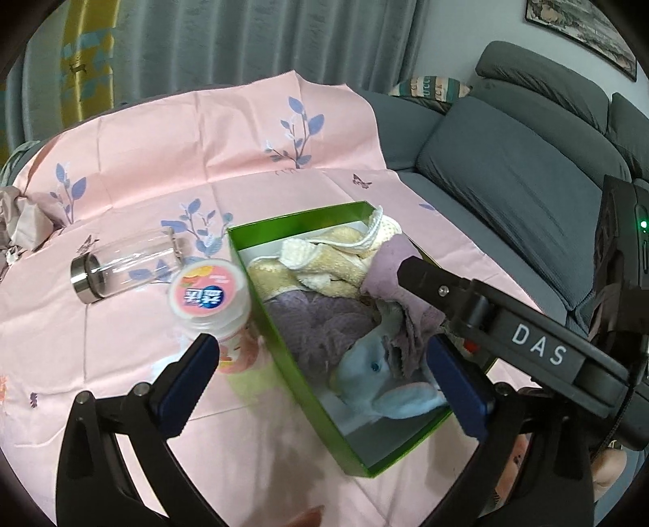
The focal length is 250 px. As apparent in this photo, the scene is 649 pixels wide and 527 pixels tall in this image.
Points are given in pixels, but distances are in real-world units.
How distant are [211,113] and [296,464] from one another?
24.50 inches

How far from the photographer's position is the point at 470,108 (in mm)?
602

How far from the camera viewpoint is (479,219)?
0.604 meters

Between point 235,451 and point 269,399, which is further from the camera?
point 269,399

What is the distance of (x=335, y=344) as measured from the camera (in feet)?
0.686

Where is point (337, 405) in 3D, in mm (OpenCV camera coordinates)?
(12, 131, 208)

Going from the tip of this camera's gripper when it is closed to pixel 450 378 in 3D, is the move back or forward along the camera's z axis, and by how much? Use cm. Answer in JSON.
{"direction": "back", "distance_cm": 4.8}

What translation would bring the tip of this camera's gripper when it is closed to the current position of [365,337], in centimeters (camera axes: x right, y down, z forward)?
(3.3, 2.4, 6.4)

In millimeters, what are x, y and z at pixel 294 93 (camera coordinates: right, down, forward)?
(-73, -409, 486)

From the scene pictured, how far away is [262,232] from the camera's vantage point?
0.290 m

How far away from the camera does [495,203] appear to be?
0.541 meters

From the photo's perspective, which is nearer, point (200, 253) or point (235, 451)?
point (235, 451)

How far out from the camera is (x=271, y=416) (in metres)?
0.196

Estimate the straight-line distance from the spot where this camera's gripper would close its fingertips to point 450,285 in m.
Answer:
0.069

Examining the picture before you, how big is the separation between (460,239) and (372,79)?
3.502 ft

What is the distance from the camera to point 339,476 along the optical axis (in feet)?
0.526

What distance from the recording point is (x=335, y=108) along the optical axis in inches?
21.65

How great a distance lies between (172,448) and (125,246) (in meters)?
0.315

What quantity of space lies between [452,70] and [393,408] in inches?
55.73

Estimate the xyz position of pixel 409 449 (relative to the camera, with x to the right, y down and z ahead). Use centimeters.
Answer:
(5.6, 12.4, 12.7)

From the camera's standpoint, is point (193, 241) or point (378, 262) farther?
point (193, 241)

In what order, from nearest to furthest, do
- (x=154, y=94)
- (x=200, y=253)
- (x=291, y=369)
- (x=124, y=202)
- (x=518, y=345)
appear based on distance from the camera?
(x=518, y=345) < (x=291, y=369) < (x=200, y=253) < (x=124, y=202) < (x=154, y=94)

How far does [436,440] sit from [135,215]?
578 mm

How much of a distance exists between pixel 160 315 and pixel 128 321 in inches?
1.89

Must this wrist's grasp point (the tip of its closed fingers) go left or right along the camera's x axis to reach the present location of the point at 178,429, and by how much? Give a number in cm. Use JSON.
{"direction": "left", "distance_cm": 5.2}

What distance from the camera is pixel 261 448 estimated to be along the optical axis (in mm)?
172

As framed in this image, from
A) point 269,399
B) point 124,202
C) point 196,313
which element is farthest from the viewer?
point 124,202
